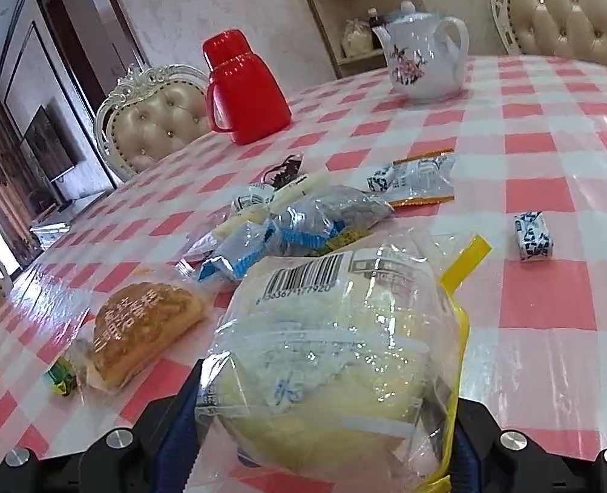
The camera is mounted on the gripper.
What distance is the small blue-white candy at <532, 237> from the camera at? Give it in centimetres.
19.5 centimetres

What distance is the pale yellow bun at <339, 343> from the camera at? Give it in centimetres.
8.6 centimetres

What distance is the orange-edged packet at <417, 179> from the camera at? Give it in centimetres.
30.0 centimetres

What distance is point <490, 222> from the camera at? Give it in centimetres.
24.8 centimetres

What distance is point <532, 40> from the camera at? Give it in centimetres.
94.9 centimetres

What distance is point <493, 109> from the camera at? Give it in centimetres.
43.6 centimetres

